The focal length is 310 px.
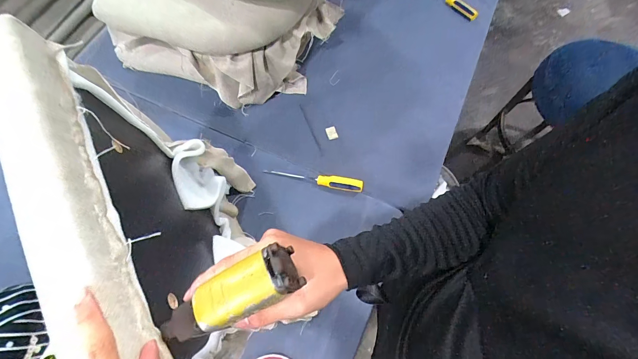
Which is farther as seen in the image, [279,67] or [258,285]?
[279,67]

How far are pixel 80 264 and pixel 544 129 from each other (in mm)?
1880

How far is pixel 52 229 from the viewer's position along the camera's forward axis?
27.3 centimetres

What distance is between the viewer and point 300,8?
733 mm

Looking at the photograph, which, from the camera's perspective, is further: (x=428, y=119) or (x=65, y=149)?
(x=428, y=119)

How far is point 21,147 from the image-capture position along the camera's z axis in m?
0.29

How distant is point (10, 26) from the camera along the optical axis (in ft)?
1.05

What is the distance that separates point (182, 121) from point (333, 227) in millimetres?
515

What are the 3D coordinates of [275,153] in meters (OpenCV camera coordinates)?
(-0.113, -0.068, 0.801)

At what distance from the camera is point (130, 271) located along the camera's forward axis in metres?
0.31

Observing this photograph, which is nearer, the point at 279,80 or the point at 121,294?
the point at 121,294

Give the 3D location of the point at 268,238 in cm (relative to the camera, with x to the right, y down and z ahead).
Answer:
(-5.1, 6.1, 31.7)

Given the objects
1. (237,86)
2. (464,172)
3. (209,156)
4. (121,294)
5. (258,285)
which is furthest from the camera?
(464,172)

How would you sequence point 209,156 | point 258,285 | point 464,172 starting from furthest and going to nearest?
1. point 464,172
2. point 209,156
3. point 258,285

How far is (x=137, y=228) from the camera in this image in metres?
0.52

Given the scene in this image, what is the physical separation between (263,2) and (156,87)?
412 mm

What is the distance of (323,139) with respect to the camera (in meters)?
0.81

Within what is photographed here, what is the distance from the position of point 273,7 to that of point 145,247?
0.57 meters

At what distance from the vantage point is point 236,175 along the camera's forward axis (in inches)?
29.43

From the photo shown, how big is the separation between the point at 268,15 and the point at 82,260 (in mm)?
640

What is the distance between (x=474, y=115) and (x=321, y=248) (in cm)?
170.6

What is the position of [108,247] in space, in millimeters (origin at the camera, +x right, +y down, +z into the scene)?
(-206, 66, 303)

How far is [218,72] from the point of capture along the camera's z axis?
0.76 metres
